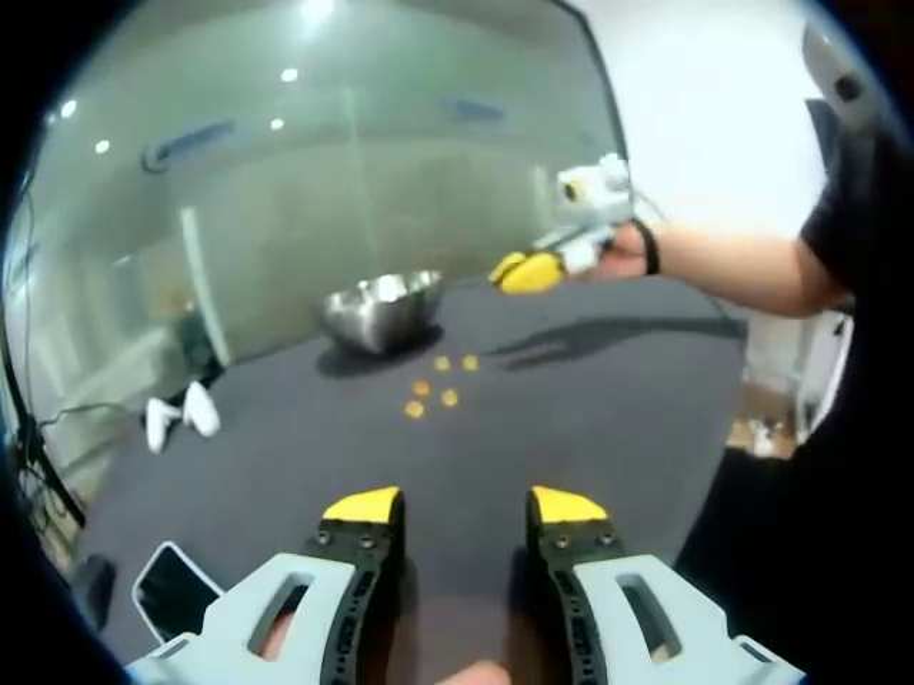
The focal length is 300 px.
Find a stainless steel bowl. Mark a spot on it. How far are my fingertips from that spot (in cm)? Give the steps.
Where the fingertips would meet: at (460, 464), depth ~ 12.4 cm
Stainless steel bowl: at (382, 308), depth ~ 34.6 cm
Forward = object depth - fingertip depth = 34.6 - 12.4 = 22.2 cm
Right of the fingertips ~ -9.7 cm
Down from the fingertips ~ -9.6 cm
Distance = sqrt(forward**2 + right**2 + down**2) = sqrt(22.2**2 + (-9.7)**2 + (-9.6)**2) = 26.1 cm
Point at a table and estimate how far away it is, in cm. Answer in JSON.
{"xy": [600, 414], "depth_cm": 23.4}
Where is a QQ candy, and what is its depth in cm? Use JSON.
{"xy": [422, 387], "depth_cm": 32.4}
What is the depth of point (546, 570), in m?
0.063
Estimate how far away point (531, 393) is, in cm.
28.1
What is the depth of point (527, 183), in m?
0.897
